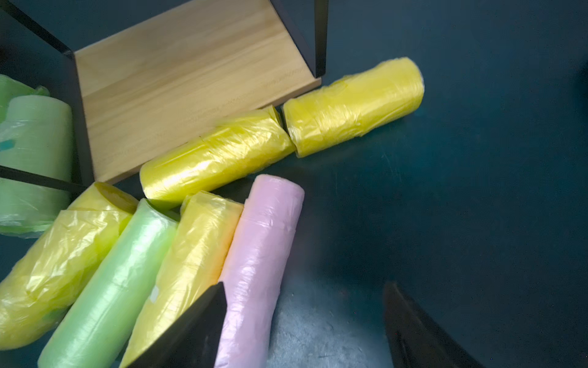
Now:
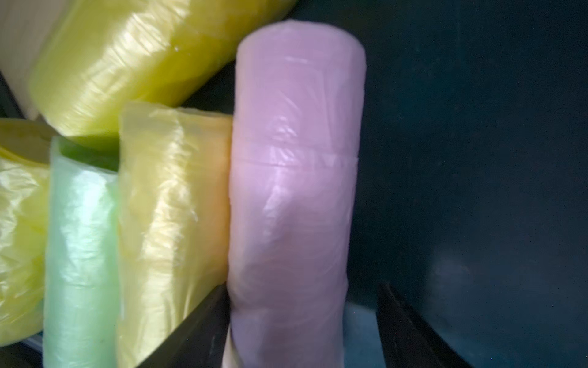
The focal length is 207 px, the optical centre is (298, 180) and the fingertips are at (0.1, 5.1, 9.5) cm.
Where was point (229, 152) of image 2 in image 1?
[240, 218]
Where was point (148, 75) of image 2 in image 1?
[207, 180]
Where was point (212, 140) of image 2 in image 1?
[233, 212]
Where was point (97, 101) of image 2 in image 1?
[177, 186]
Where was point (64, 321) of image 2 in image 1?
[95, 312]
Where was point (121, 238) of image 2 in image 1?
[173, 253]
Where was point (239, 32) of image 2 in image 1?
[249, 171]
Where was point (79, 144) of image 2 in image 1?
[156, 203]
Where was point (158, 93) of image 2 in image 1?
[207, 188]
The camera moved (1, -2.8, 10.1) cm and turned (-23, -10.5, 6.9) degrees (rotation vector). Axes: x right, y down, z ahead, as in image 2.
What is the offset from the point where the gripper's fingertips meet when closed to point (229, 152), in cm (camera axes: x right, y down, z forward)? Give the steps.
In image 1: (240, 218)
Lens distortion: small
Corrected for the turn = (240, 218) rotated by (23, 10.5, -6.9) degrees = (279, 138)
Disparity in x = 279 - 229 = 50 px
Pixels from centre = 279 - 298 = -19 px
Depth = (focal length * move right - pixels from centre * move ahead) / disparity = (207 * 1 - (-19) * 10.1) / 50 = (207 - (-191.9)) / 50 = 398.9 / 50 = 8.0 cm
Right of the camera = (x - centre x) * depth / focal length = (229 - 298) * 8.0 / 207 = -2.7 cm
Down from the camera = (y - centre y) * depth / focal length = (152 - 180) * 8.0 / 207 = -1.1 cm
Offset = (right, down, depth) - fingertips = (-2.7, -1.1, 8.0) - (0.1, 5.1, 9.5) = (-2.8, -6.2, -1.5) cm
Between the fingers? no
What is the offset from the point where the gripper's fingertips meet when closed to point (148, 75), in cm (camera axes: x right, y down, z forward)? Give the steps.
In image 1: (207, 180)
Lens distortion: small
Corrected for the turn = (207, 180) rotated by (23, 10.5, -6.9) degrees = (240, 104)
Disparity in x = 240 - 148 = 92 px
Pixels from centre = 240 - 298 = -58 px
Depth = (focal length * move right - pixels from centre * move ahead) / disparity = (207 * 1 - (-58) * 10.1) / 92 = (207 - (-585.8)) / 92 = 792.8 / 92 = 8.6 cm
Right of the camera: about -6.3 cm
Down from the camera: about -4.1 cm
Offset = (right, down, depth) - fingertips = (-6.3, -4.1, 8.6) - (0.1, 5.1, 9.5) = (-6.4, -9.2, -0.9) cm
Between the fingers? no
